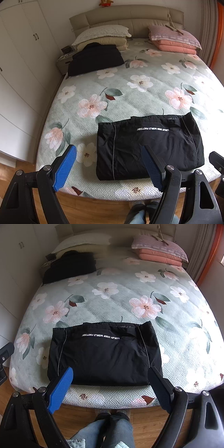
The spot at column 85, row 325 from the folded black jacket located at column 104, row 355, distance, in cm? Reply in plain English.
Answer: My estimate is 16.3cm.
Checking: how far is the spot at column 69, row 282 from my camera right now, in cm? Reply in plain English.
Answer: Roughly 76.4cm from the viewpoint.
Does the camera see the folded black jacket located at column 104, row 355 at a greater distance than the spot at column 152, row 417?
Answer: Nope.
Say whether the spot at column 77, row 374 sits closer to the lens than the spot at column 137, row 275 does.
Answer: Yep.
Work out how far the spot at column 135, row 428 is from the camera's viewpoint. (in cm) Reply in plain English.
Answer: That's 70.7cm.
